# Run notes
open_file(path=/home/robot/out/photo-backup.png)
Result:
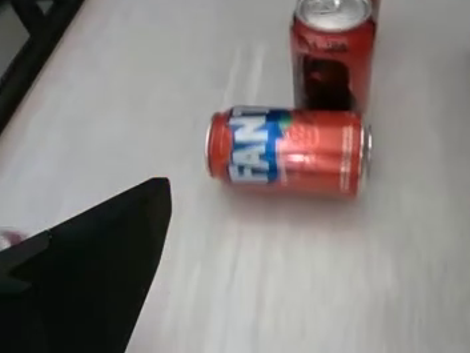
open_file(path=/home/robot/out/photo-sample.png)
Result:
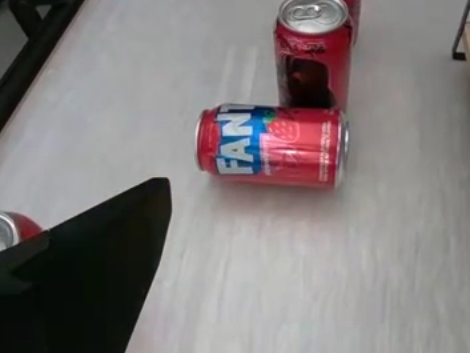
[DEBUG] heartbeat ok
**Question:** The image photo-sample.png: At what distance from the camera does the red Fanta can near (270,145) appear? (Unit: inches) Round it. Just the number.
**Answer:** 13

